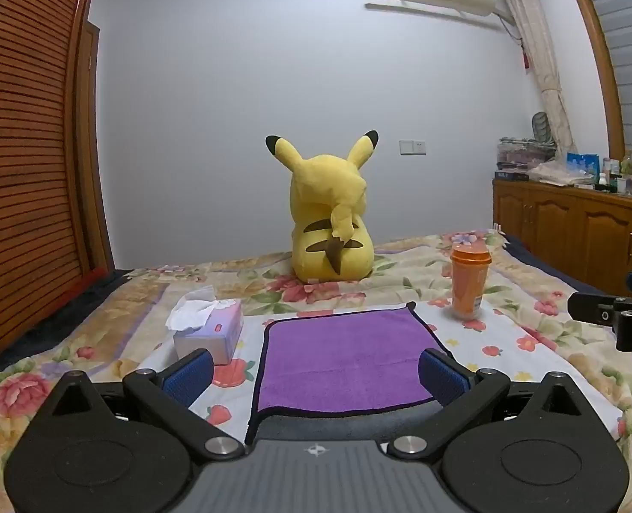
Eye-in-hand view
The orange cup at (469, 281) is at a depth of 54 cm.
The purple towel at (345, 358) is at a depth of 46 cm.
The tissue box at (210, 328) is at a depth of 47 cm.
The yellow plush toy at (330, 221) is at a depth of 85 cm.
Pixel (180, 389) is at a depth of 10 cm.
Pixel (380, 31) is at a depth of 160 cm.
